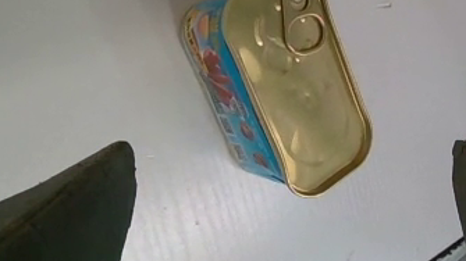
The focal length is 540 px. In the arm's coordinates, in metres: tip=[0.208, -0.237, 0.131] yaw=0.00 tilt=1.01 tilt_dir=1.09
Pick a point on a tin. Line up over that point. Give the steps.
Tin: pixel (263, 49)
Where the gripper would land: (136, 125)
Error right in the image: about 0.039 m
Error up in the image: about 0.034 m
Image right, in the arm's axes = (cos(yaw), sin(yaw)) = (cos(0.00), sin(0.00)) = (1.000, 0.000)
Image up, in the arm's axes = (-sin(yaw), cos(yaw)) = (0.000, 1.000)
Move = error right * image right + error up * image up = 0.039 * (1.000, 0.000) + 0.034 * (0.000, 1.000) = (0.039, 0.034) m
New position = tip + move = (0.208, -0.237) + (0.039, 0.034) = (0.247, -0.203) m
Distance to move = sqrt(0.039^2 + 0.034^2) = 0.052 m
Already lined up (within 0.02 m)? 0.052 >= 0.02, so no
